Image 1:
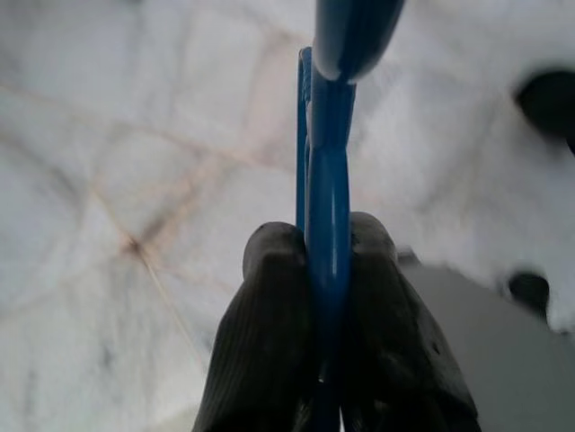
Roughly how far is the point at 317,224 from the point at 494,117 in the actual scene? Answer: Close to 68.5 cm.
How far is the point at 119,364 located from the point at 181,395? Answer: I'd say 12.9 cm.
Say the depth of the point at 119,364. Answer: It's 67.5 cm away.
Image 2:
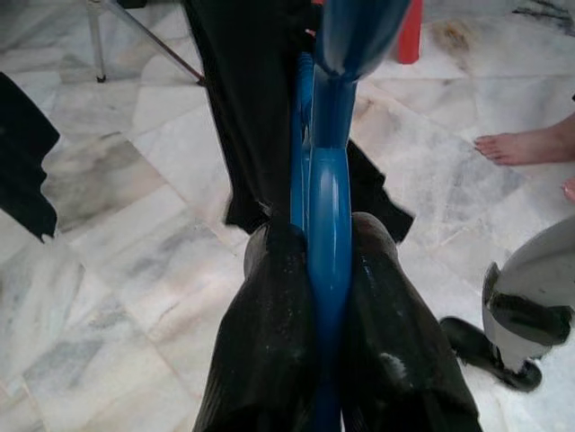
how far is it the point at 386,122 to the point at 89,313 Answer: ~92.5 cm
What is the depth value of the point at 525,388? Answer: Maybe 67.4 cm.
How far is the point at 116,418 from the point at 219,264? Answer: ~38.9 cm
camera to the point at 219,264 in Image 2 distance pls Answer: The point at 219,264 in Image 2 sits about 90.1 cm away.
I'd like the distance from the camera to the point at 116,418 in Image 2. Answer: About 77.2 cm from the camera.
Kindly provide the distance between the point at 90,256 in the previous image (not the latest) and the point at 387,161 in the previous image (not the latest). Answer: ~57.7 cm
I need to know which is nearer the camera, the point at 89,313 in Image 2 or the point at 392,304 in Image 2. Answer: The point at 392,304 in Image 2.
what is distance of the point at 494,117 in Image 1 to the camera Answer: Its depth is about 63.6 cm.
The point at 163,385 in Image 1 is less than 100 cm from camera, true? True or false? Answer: true
